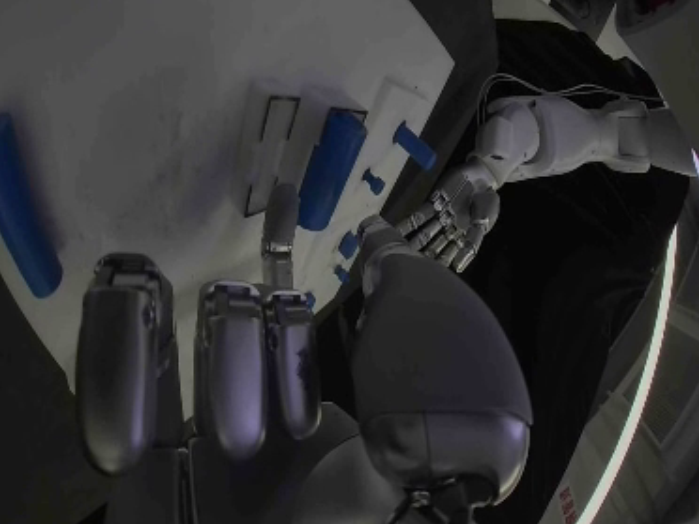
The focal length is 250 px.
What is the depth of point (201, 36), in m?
0.071
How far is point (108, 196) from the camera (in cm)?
7.7
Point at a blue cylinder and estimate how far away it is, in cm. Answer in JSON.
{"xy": [342, 136], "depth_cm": 12.6}
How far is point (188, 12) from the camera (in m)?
0.062
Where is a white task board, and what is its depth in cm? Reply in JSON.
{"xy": [124, 29], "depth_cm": 5.1}
